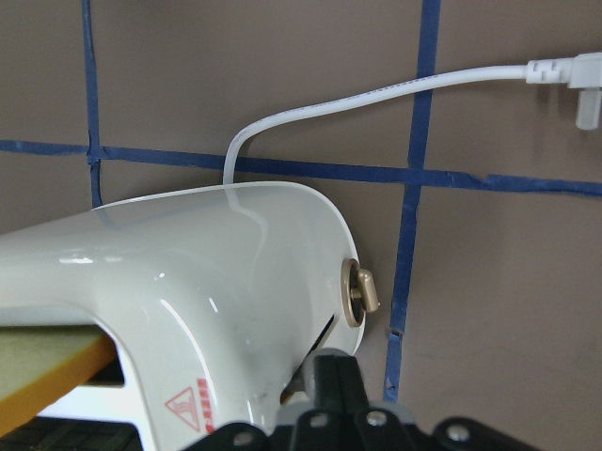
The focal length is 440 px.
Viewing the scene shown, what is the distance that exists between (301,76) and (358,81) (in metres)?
0.04

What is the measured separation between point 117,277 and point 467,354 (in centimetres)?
22.5

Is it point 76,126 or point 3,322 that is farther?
point 76,126

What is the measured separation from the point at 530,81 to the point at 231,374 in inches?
8.15

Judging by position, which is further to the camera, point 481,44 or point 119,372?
point 481,44

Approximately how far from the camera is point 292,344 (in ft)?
0.57

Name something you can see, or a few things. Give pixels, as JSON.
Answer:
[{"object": "clear knob", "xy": [358, 294]}, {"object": "white cord", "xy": [375, 94]}]

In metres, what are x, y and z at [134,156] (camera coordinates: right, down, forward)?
(-0.127, -0.052, 0.330)

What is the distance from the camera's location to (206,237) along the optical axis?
0.18 m

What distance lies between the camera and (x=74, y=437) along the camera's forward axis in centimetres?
21.5

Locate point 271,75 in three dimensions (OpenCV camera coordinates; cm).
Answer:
(-2.1, -9.8, 28.4)

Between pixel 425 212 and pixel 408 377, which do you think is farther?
pixel 408 377

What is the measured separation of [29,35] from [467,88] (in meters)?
0.32

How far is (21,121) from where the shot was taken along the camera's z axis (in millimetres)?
357

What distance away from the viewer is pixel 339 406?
12.3 centimetres

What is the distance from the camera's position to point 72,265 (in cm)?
16.0

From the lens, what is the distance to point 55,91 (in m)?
0.34

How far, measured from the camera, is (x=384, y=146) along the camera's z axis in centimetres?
27.1
